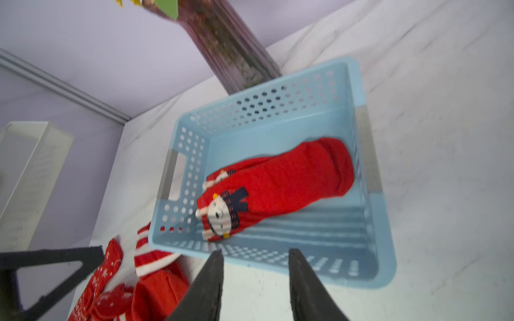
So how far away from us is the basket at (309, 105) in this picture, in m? Depth: 0.279 metres.
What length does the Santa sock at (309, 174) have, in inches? around 10.1 inches
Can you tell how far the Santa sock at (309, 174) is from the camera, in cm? Around 25.5 centimetres.
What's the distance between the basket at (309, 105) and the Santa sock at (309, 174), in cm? They're about 10.1 centimetres apart.
